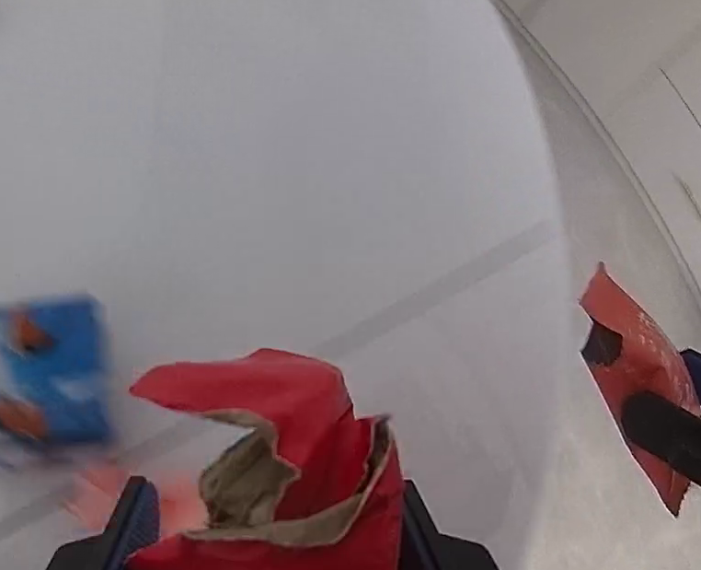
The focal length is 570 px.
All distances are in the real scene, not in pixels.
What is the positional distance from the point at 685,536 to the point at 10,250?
164.7cm

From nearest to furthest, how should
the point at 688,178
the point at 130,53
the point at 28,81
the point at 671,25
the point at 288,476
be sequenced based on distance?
the point at 288,476 < the point at 28,81 < the point at 130,53 < the point at 671,25 < the point at 688,178

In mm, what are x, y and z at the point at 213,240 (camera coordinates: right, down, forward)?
(-58, -19, 237)

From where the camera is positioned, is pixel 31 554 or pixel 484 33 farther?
pixel 484 33

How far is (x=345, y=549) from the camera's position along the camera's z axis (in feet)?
0.273

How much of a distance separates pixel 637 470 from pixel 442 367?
1.267m

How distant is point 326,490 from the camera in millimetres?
89

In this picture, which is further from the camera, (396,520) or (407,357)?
(407,357)

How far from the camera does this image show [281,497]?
0.086 m

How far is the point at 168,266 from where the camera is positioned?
0.739 feet

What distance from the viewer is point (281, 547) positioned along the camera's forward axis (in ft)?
0.266

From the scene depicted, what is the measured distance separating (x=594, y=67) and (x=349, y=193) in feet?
5.335

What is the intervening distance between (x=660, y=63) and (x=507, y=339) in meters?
1.533

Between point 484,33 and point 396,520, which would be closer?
point 396,520

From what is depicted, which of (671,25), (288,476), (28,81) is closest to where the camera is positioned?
(288,476)

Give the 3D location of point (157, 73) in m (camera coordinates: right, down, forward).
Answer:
(-0.092, -0.109, 0.260)

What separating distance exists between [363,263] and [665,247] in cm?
166.2

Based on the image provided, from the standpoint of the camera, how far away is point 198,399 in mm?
95

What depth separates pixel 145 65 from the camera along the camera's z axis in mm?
260

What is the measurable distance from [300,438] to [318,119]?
22.4 cm

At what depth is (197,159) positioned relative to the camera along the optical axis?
0.249 meters

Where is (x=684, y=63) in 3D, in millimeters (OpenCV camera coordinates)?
(951, -645, 1309)

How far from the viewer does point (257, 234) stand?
0.807 ft
